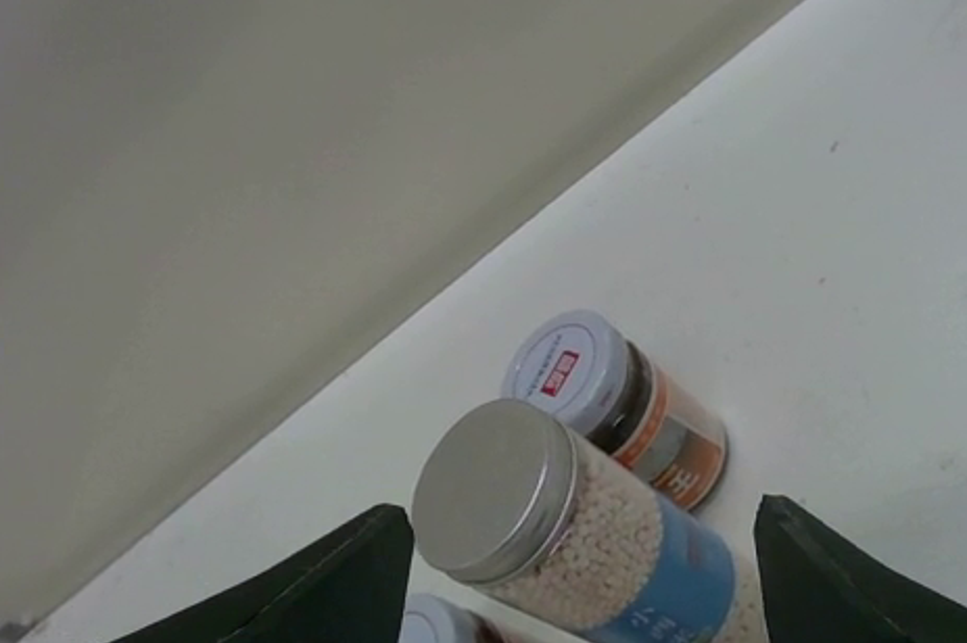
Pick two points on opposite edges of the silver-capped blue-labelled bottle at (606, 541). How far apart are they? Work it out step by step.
Physical span ≈ 5.3 cm
Opposite edges: (564, 627), (637, 481)
Span in the image = √((637 − 564)² + (627 − 481)²) = 163 px
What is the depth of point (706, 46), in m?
0.560
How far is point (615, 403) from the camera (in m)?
0.328
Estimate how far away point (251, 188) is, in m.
0.566
